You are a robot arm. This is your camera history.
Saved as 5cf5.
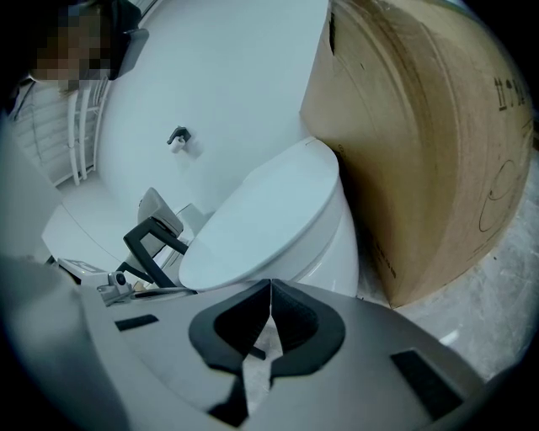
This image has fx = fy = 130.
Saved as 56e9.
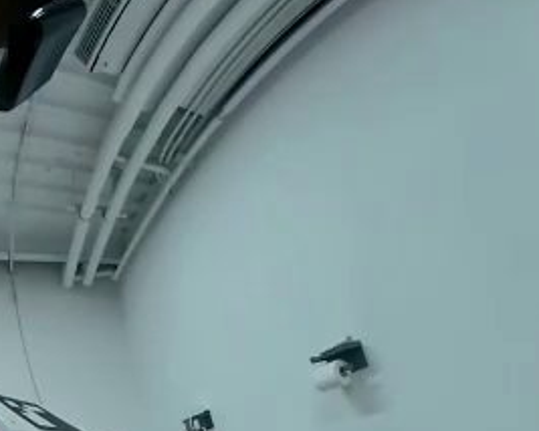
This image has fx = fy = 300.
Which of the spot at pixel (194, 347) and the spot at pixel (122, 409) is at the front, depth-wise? The spot at pixel (194, 347)
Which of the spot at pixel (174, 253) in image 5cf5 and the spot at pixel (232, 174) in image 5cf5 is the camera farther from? The spot at pixel (232, 174) in image 5cf5
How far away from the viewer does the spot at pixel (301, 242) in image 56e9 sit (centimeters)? Approx. 122.8 centimetres
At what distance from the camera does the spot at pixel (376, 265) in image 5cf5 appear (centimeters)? Approx. 36.9 centimetres
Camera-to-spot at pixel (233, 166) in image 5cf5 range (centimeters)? Approx. 90.2 centimetres
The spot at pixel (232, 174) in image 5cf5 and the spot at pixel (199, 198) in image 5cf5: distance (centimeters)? Approx. 45.0 centimetres
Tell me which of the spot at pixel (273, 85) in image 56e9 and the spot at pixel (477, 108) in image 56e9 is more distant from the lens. The spot at pixel (273, 85) in image 56e9
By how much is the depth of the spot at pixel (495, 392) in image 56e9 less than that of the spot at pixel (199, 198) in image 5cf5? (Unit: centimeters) 56.8 centimetres
